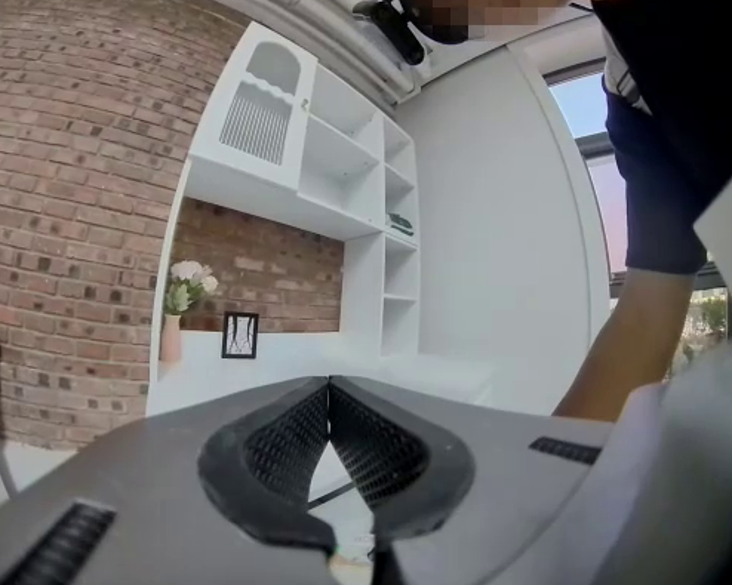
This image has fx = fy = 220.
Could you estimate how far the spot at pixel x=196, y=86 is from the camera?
53.5 centimeters.
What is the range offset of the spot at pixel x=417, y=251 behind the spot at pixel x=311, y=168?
21.8 centimeters.
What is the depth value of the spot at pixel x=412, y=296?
112.7 centimeters.
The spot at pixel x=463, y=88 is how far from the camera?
123.2 centimeters.
